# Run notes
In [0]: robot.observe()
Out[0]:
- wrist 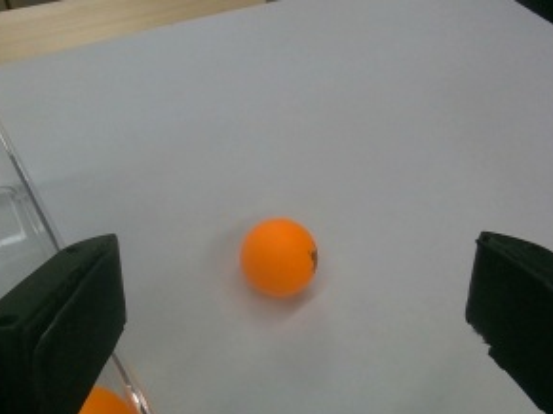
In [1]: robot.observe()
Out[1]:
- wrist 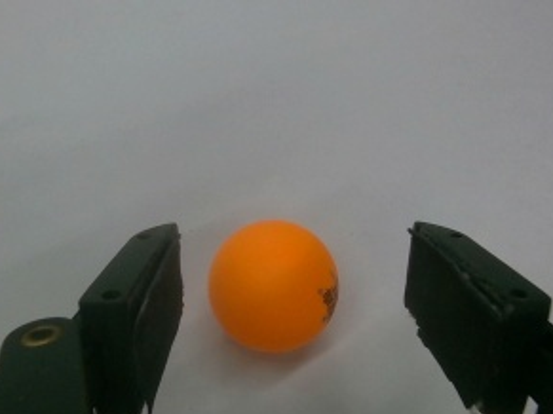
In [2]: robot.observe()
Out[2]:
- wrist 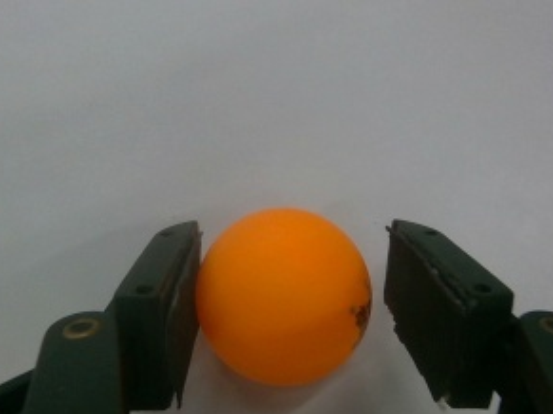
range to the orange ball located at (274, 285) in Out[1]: 11.3 cm
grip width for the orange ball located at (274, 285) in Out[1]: 3.7 cm
